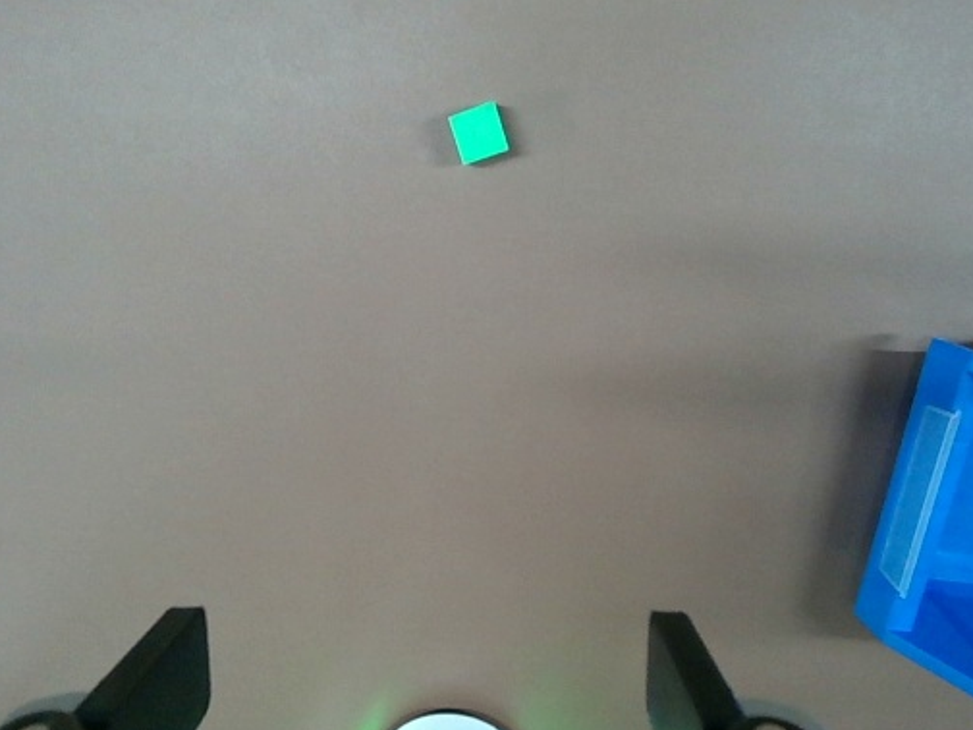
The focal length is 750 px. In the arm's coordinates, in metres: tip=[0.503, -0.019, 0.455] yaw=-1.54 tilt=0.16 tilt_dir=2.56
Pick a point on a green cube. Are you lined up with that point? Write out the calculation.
Green cube: pixel (479, 136)
Where the gripper would land: (514, 333)
Gap right in the image: about -0.022 m
Gap up in the image: about 0.150 m
Image right, in the arm's axes = (cos(yaw), sin(yaw)) = (cos(-1.54), sin(-1.54)) = (0.031, -1.000)
Image up, in the arm's axes = (-sin(yaw), cos(yaw)) = (1.000, 0.031)
Move = gap right * image right + gap up * image up = -0.022 * (0.031, -1.000) + 0.150 * (1.000, 0.031) = (0.149, 0.027) m
New position = tip + move = (0.503, -0.019) + (0.149, 0.027) = (0.652, 0.008) m
Length of the move = sqrt(0.149^2 + 0.027^2) = 0.151 m
Lined up (within 0.02 m)? 0.151 >= 0.02, so no
